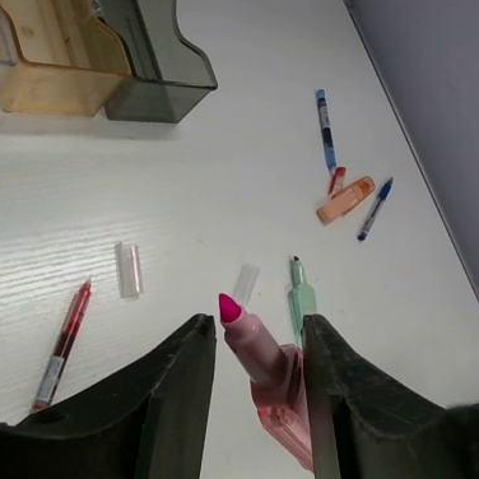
| the teal-capped pen @ column 302, row 296 side relative to gripper (left/right) | Right. |
| lens-to-red pen @ column 78, row 306 distance | 34.9 cm. |
| forward gap from fingertips along the gripper's axis to the teal-capped pen @ column 302, row 296 | 20.5 cm. |
